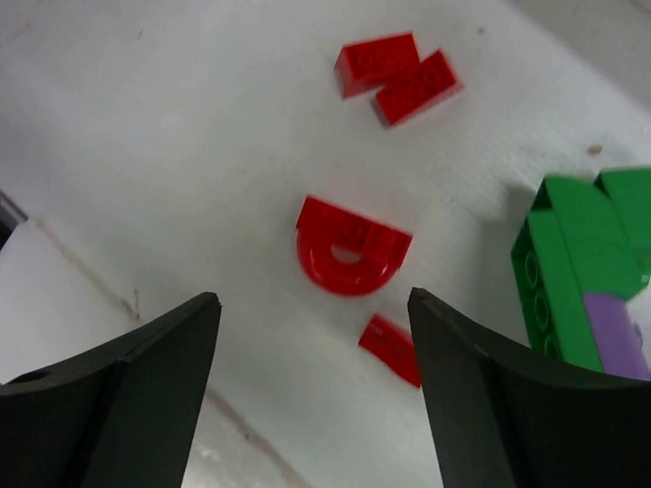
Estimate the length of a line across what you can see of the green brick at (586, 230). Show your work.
Physical size ~ 4.8 cm
Endpoints: (557, 177), (625, 299)
Size in pixels = sqrt((625 - 557)**2 + (299 - 177)**2) = 140 px
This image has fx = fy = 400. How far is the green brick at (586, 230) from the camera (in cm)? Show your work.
Depth = focal length * physical size / size in pixels = 400 * 4.8 / 140 = 13.7 cm
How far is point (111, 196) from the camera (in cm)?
20.9
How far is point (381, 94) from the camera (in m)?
0.173
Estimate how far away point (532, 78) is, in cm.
17.0
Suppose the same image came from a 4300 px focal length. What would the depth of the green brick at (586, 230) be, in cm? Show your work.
Depth = focal length * physical size / size in pixels = 4300 * 4.8 / 140 = 147.4 cm
